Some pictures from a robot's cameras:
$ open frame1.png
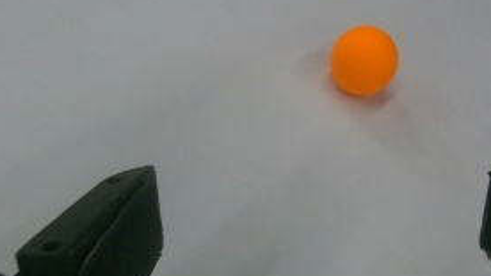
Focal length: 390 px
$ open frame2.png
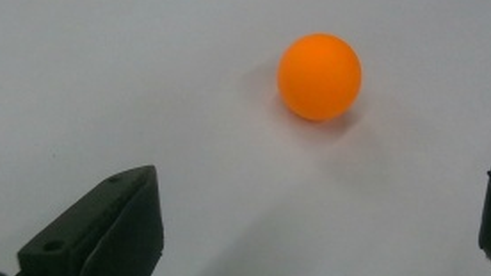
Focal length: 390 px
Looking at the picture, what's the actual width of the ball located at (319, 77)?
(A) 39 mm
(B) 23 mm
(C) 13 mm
(A)
